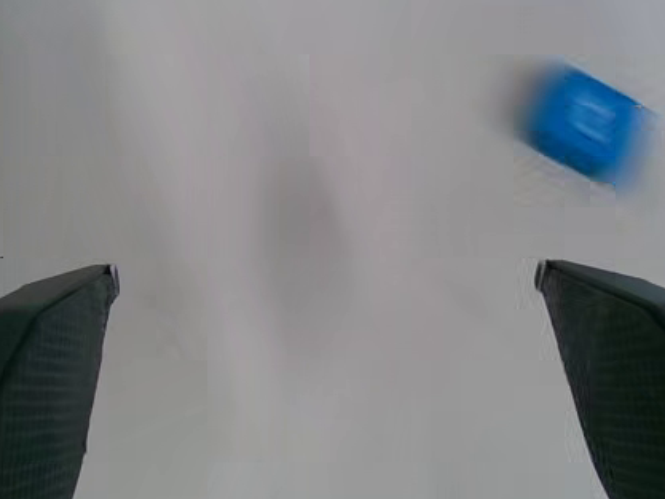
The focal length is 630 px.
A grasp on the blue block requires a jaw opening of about 1.5 in.
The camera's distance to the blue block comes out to 7.4 in.
